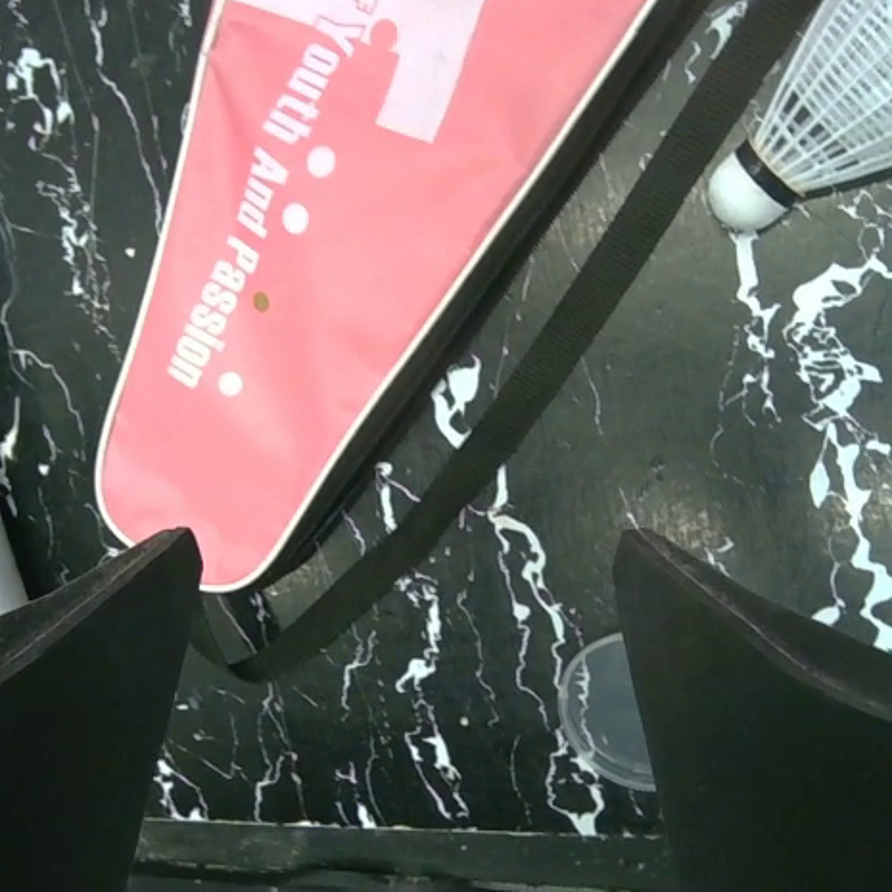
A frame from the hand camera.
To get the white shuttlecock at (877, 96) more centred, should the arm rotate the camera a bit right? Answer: Yes.
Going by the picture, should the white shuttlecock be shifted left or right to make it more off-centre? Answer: Right.
